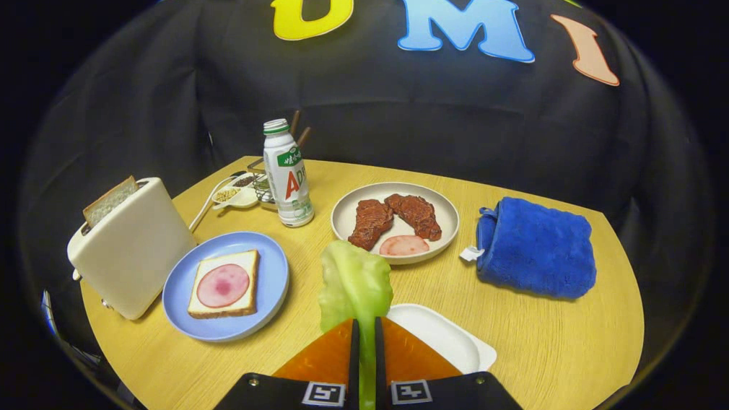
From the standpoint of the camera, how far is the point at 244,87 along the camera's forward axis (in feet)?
2.055

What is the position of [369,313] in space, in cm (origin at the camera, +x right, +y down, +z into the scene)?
(0.3, 7.9, 13.3)

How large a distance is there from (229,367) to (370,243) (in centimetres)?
27.8

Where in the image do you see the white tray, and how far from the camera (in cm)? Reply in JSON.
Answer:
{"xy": [448, 337], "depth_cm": 18.4}

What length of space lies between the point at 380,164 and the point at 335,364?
24.63 inches

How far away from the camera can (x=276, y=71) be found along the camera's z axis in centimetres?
57.2

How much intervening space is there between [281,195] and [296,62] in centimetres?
50.8

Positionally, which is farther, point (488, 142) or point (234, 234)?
point (488, 142)

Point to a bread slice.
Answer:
[109,200]

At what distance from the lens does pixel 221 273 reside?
26.4 cm

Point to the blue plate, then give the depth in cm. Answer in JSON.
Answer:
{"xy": [179, 297], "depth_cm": 23.0}

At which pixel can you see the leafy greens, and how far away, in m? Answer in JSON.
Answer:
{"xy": [355, 286], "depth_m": 0.145}

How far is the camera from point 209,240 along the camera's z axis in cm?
32.4

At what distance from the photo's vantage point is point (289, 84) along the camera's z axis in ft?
1.942

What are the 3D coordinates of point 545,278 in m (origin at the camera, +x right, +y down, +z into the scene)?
(0.232, 0.101, 0.214)

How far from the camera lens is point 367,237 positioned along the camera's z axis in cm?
34.0

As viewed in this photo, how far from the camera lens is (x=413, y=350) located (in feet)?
0.300

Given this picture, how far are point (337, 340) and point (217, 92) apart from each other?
0.987 meters

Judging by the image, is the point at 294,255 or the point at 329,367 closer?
the point at 329,367

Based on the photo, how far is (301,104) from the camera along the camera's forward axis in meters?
0.622

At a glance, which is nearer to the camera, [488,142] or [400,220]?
[400,220]

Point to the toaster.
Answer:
[131,250]
